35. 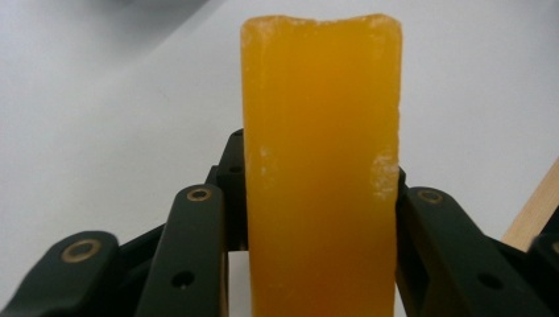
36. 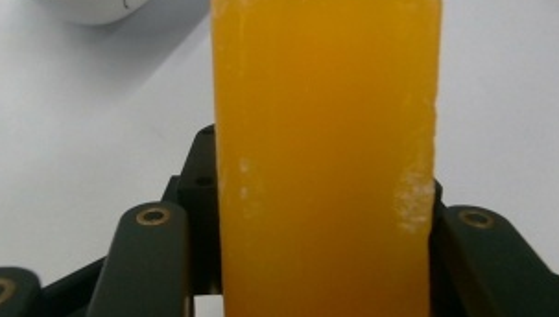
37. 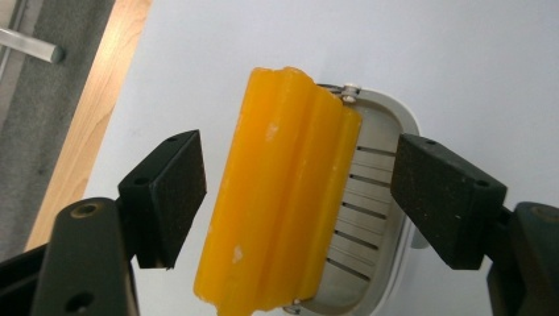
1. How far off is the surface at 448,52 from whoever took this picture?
19 centimeters
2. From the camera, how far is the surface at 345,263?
16 centimeters
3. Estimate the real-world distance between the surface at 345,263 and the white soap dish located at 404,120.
8 centimeters
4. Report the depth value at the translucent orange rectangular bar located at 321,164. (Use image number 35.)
7 centimeters
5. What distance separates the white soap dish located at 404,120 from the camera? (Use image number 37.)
14 centimeters
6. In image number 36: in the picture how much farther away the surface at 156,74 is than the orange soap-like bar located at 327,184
15 centimeters
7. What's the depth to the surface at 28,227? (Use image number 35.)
15 centimeters
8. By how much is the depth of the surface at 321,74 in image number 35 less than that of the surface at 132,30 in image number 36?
16 centimeters
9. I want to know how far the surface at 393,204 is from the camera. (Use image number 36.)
7 centimeters
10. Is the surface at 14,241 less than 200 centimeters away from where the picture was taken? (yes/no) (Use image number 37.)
Yes
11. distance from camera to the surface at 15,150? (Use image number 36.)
21 centimeters
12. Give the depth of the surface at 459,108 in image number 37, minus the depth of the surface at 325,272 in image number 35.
11 centimeters
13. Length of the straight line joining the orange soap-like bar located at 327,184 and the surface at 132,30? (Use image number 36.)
20 centimeters
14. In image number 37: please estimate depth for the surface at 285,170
13 centimeters
